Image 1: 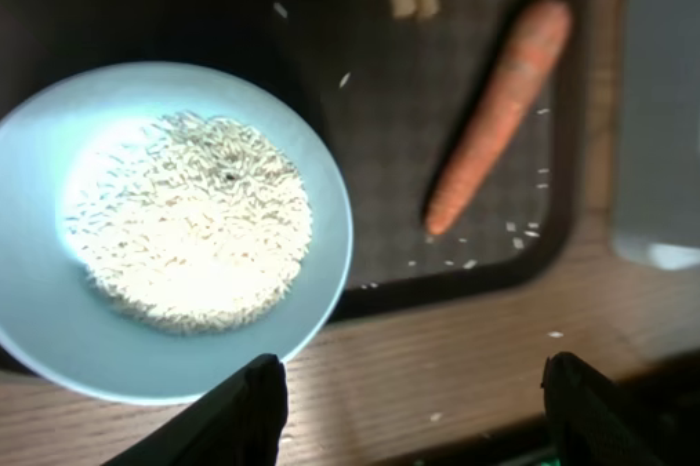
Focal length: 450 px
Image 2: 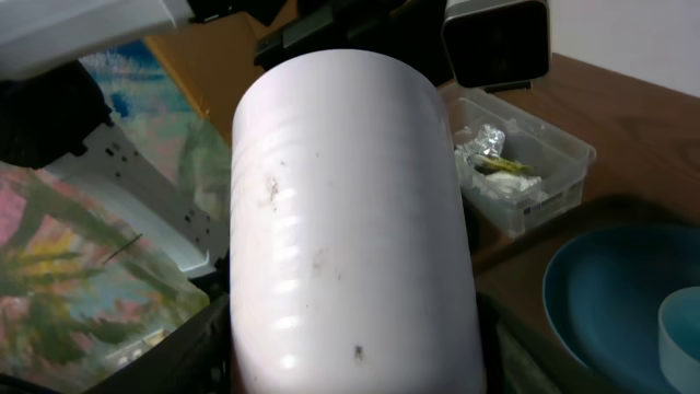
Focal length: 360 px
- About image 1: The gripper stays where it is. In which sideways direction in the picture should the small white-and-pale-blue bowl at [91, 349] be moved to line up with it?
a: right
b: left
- a
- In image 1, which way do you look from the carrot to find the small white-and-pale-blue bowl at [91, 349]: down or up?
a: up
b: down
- b
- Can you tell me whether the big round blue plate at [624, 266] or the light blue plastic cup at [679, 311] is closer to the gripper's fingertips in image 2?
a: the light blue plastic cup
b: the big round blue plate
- a
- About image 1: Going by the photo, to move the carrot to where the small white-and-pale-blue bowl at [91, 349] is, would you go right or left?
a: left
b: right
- a
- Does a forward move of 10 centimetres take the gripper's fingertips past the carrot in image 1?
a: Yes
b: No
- b
